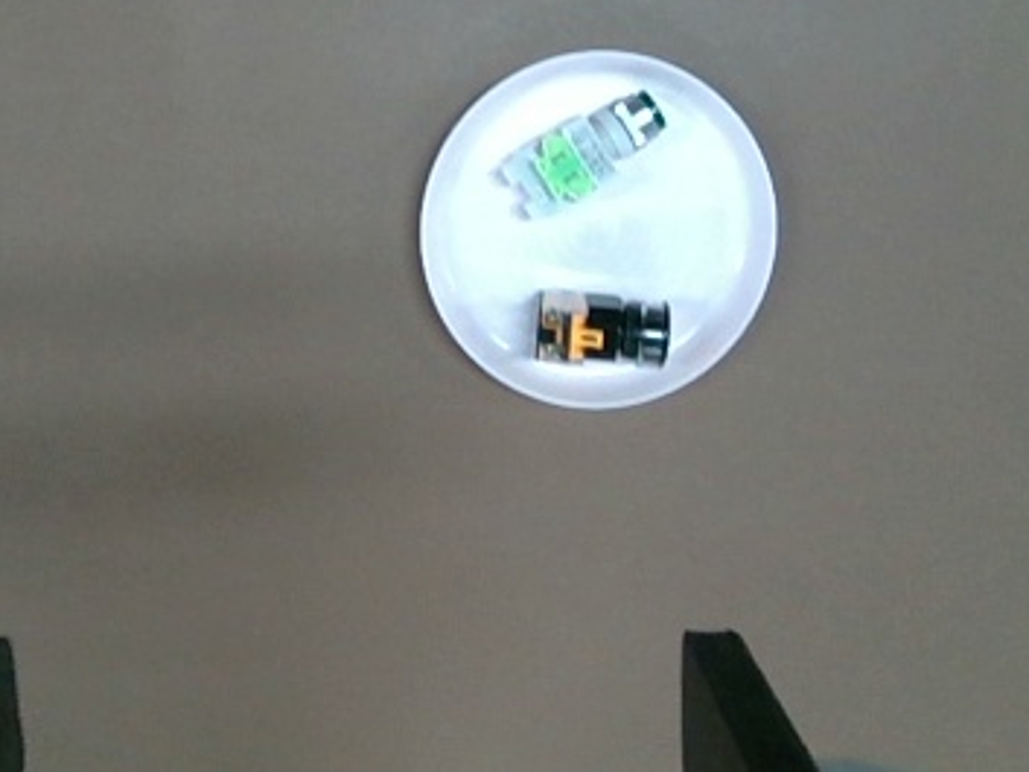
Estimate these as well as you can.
Quick check: is the white plate near column 680, row 228 narrow enough for fingers that open to 5.2 inches?
1) No
2) Yes
1
Does the white plate near column 680, row 228 need moving right or left to be centred horizontally in the frame?
1) right
2) left
2
